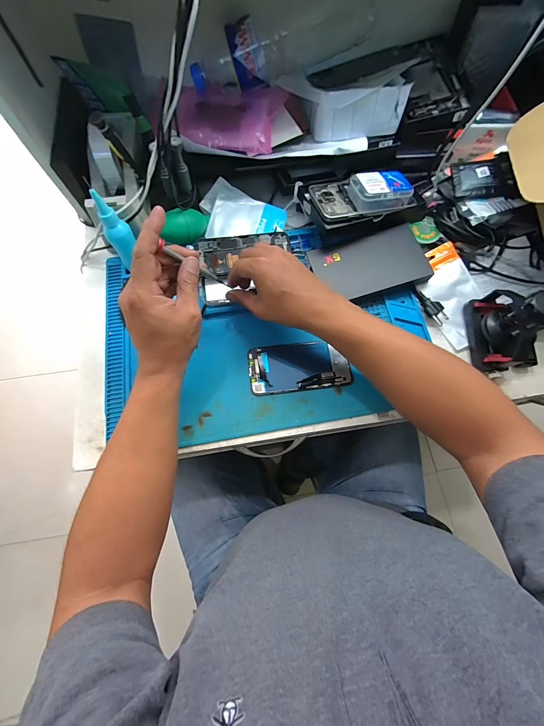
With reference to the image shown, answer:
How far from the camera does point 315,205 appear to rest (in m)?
0.429

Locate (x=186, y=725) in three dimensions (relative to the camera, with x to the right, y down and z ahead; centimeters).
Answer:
(-5.4, 23.0, 18.0)

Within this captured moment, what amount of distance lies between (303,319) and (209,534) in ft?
1.373

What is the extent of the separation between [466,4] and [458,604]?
801mm

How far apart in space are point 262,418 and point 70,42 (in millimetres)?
619

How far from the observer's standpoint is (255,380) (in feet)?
1.336

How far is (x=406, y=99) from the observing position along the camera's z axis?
41.5 centimetres

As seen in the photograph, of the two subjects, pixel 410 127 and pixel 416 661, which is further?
pixel 410 127

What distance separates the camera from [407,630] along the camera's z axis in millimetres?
208

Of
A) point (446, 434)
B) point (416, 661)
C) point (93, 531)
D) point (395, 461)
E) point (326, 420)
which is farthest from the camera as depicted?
point (395, 461)

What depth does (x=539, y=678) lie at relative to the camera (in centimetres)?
16.6

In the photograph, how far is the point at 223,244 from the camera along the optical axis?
452 mm

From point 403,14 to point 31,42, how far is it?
0.573 metres

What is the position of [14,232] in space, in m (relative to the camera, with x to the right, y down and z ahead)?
(-1.451, -0.733, 1.594)

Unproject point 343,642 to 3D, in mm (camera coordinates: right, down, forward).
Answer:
(53, 207, 209)

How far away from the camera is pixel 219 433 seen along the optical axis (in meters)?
0.386

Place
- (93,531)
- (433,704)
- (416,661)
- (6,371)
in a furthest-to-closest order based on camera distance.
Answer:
(6,371)
(93,531)
(416,661)
(433,704)

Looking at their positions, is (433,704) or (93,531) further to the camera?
(93,531)

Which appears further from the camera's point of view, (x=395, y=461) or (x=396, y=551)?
(x=395, y=461)

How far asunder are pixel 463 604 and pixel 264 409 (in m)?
0.267

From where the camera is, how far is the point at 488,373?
0.414 metres

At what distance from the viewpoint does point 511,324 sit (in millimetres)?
375

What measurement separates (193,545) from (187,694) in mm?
336
